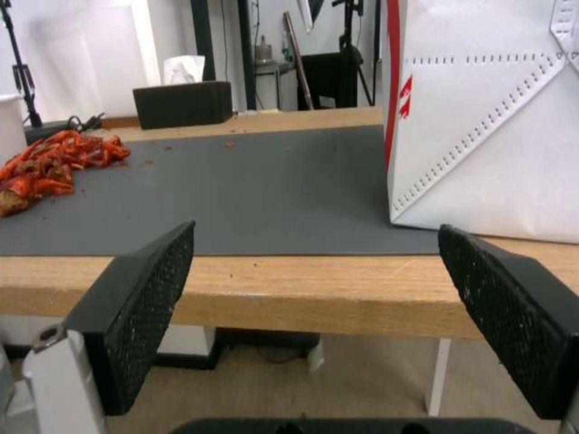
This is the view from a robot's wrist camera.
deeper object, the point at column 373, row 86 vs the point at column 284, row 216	The point at column 373, row 86
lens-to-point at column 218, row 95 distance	728 millimeters
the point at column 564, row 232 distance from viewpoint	209 millimeters
